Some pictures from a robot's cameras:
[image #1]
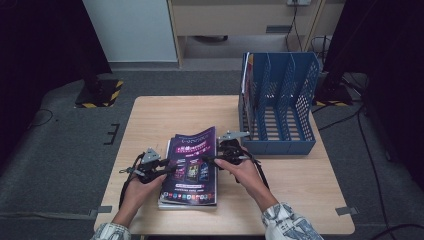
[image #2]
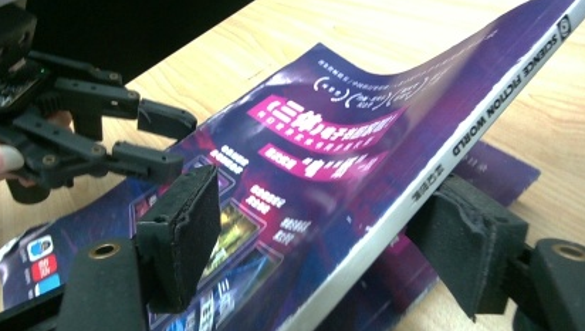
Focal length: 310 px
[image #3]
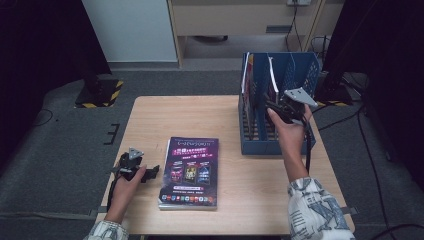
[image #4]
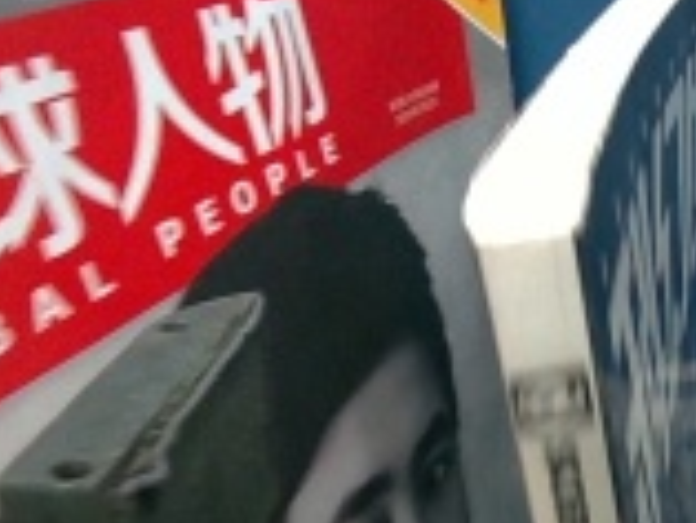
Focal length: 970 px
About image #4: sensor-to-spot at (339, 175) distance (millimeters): 208
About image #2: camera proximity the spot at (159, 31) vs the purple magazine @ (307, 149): purple magazine @ (307, 149)
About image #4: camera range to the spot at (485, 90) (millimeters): 250
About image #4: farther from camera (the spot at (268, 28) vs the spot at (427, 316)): spot at (427, 316)
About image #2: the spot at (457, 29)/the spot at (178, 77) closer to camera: spot at (457, 29)
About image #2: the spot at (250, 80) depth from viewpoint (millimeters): 307
